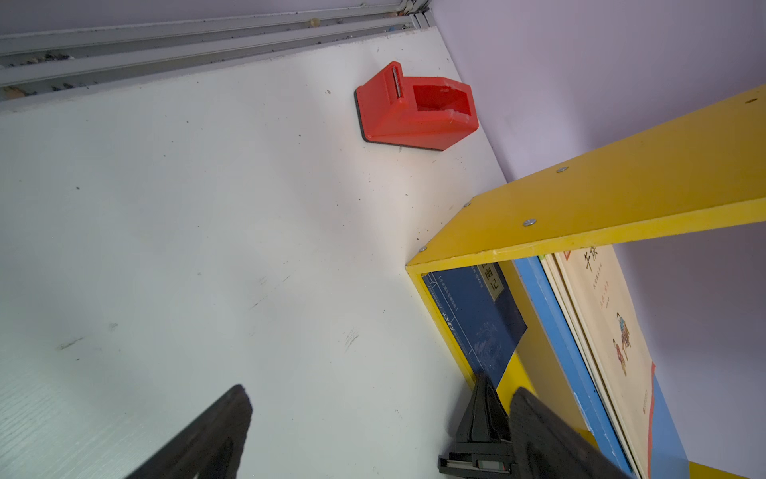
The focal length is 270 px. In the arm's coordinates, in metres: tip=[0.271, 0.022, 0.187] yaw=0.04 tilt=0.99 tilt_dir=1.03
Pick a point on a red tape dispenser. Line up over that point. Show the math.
Red tape dispenser: at (419, 112)
Where the gripper would land: (248, 363)
Offset right in the picture ≈ 0.122 m
Offset up in the picture ≈ 0.242 m
Picture right, in the arm's axes = (cos(yaw), sin(yaw)) = (cos(0.04), sin(0.04)) = (0.999, 0.040)
Picture up, in the arm's axes = (-sin(yaw), cos(yaw)) = (-0.040, 0.999)
Move = offset right × picture right + offset up × picture up = 0.122 × (0.999, 0.040) + 0.242 × (-0.040, 0.999) = (0.112, 0.247) m
New position = tip + move = (0.271, 0.022) + (0.112, 0.247) = (0.383, 0.269) m
Distance to move = √(0.112² + 0.247²) = 0.271 m
Lined up before the move (within 0.02 m)? 0.271 ≥ 0.02, so no
